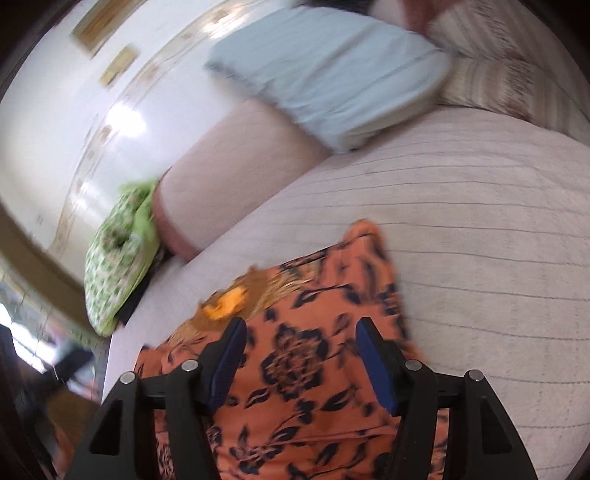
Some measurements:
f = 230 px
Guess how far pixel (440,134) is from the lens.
The depth is 26.5cm.
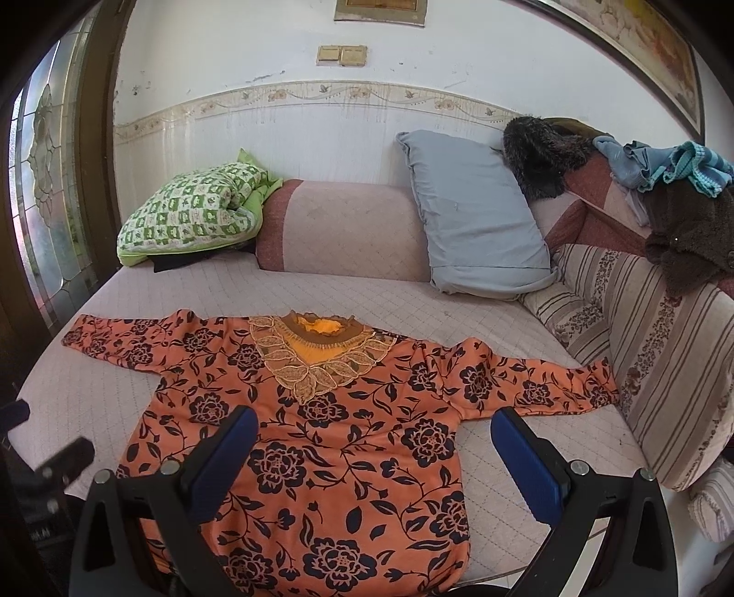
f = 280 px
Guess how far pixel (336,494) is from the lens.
The depth is 29.0cm.
